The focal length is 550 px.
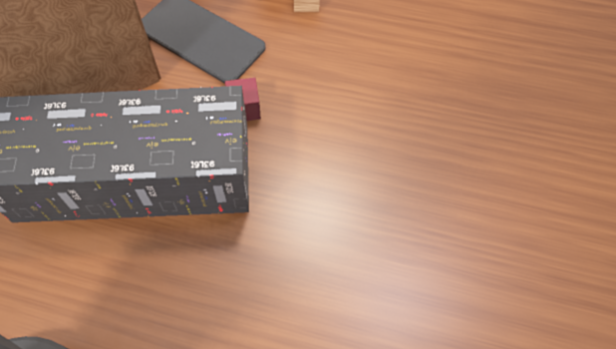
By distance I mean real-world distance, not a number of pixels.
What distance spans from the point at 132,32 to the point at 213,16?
14.6 centimetres

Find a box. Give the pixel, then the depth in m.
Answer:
(116, 155), 0.490 m

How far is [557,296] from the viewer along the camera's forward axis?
53.1 cm

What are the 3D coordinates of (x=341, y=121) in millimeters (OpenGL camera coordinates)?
(37, 60, -616)

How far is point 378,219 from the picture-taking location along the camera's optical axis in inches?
22.11

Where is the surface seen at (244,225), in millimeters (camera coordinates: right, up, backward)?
(-65, -52, -554)

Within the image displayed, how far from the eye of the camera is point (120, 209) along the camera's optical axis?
21.05 inches

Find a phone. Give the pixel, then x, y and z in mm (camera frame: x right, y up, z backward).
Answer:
[202,38], at (-128, 166, -657)

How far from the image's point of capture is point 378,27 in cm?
68.2

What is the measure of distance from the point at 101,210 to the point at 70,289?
0.081 metres

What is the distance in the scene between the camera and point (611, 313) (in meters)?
0.526

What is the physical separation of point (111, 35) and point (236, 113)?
0.518ft

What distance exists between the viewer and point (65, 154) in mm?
489

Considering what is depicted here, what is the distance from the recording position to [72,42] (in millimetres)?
521

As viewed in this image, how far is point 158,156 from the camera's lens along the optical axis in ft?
1.612
